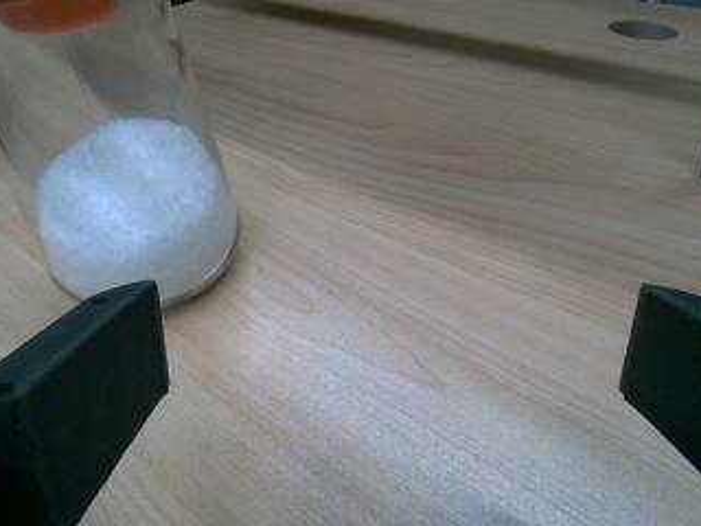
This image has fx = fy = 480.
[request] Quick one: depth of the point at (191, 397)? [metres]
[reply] about 0.184 metres
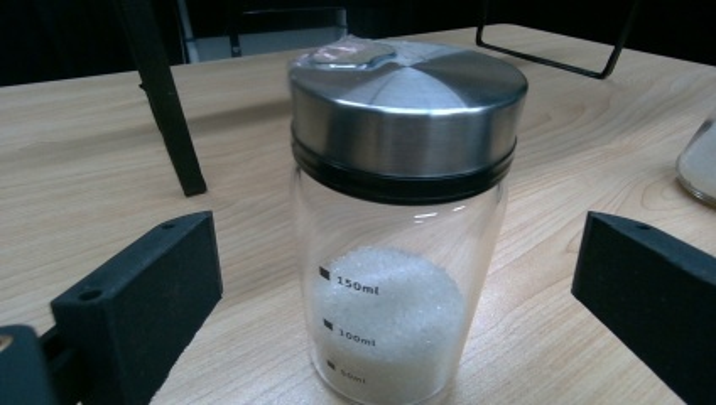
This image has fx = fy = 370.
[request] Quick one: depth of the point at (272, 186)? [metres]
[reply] about 0.207 metres
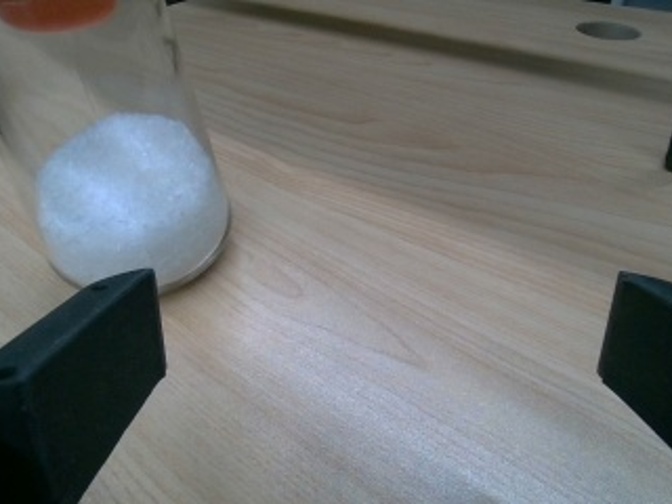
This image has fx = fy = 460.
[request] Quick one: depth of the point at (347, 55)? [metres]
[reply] about 0.485 metres
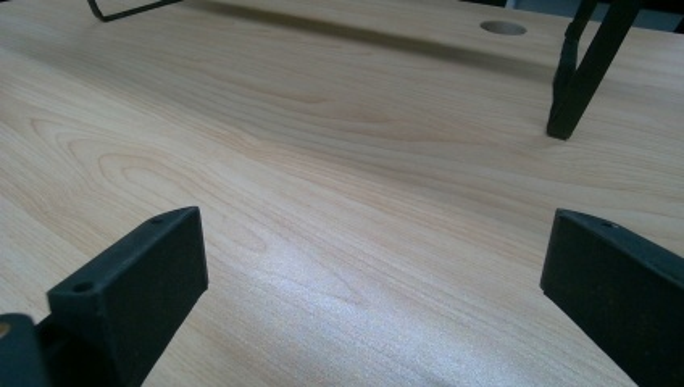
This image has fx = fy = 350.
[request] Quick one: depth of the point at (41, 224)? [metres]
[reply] about 0.218 metres
